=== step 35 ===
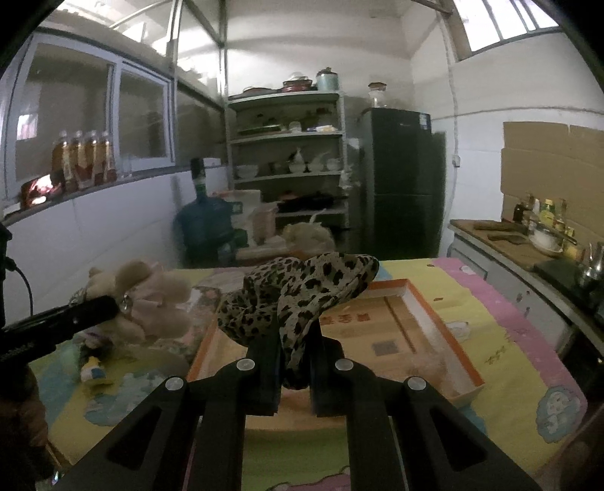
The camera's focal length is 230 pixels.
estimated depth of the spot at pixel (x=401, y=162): 5.3ft
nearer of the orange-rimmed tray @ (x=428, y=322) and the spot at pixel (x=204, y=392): The spot at pixel (x=204, y=392)
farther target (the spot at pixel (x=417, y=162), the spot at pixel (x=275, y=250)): The spot at pixel (x=417, y=162)
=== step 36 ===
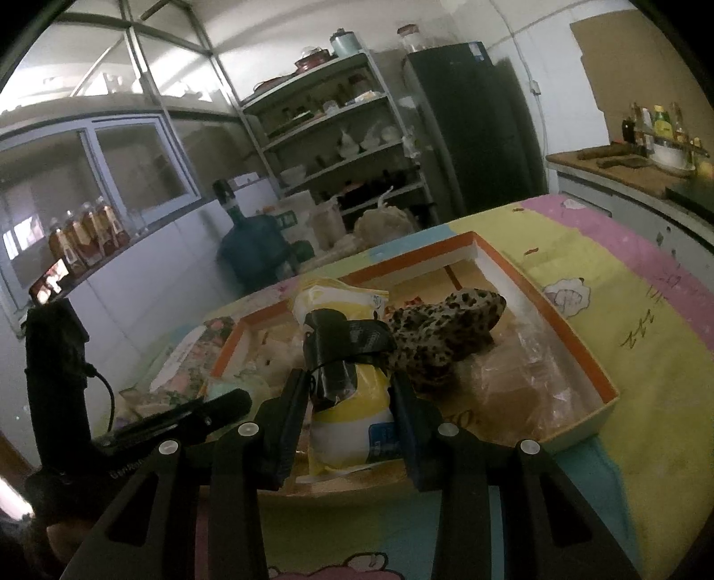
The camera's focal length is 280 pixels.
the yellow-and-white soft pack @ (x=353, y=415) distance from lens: 0.3ft
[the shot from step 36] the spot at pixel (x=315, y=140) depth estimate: 5.9ft
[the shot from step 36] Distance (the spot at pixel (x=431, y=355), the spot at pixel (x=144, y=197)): 3.8ft
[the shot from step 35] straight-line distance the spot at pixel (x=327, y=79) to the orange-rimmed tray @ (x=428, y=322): 6.6ft
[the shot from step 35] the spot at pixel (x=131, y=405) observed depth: 0.5ft
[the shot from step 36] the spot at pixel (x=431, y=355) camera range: 0.5ft
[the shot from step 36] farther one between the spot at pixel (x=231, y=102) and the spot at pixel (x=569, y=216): The spot at pixel (x=231, y=102)
